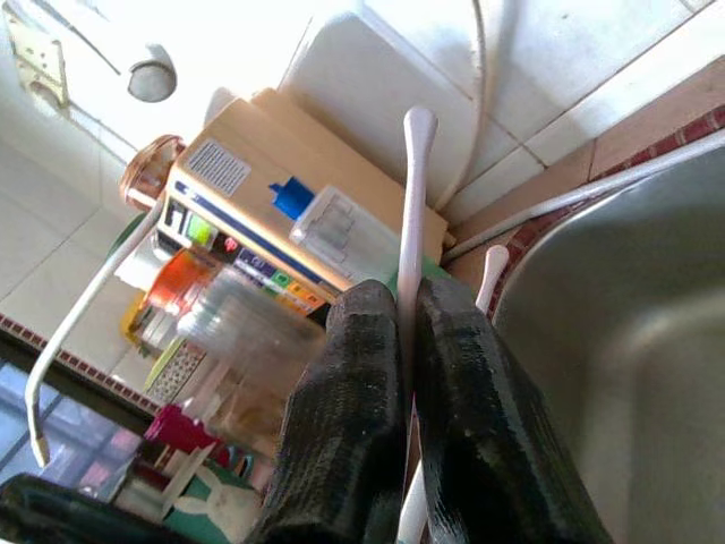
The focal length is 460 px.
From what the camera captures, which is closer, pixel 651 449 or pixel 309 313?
pixel 651 449

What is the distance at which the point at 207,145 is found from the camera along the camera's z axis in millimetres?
404

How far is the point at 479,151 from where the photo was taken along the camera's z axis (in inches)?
17.99

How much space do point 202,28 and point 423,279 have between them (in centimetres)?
52.9

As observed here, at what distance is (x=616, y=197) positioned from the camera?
334mm

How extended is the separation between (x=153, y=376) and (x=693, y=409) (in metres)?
0.524

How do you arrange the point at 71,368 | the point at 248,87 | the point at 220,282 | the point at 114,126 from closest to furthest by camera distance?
the point at 220,282 → the point at 248,87 → the point at 114,126 → the point at 71,368

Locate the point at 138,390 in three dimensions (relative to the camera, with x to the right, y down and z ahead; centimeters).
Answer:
(-45.7, 25.3, 91.7)

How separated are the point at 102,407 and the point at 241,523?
555mm

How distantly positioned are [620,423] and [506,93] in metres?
0.300

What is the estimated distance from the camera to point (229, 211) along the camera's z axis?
40.3 centimetres

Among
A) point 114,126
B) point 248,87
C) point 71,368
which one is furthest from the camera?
point 71,368

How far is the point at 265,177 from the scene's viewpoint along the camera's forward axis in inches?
16.50

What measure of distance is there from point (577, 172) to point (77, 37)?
24.93 inches

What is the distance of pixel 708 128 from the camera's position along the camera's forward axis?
286 millimetres

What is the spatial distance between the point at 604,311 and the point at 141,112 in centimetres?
66.0

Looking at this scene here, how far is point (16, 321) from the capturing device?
0.851m

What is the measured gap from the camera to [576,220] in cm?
36.6

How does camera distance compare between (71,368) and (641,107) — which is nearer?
(641,107)

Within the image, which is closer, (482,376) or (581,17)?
(482,376)

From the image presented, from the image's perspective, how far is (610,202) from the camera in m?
0.340

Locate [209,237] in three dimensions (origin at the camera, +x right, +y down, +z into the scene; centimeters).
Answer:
(-15.9, -3.0, 46.7)

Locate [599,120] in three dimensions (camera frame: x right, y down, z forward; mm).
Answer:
(201, -124, 382)
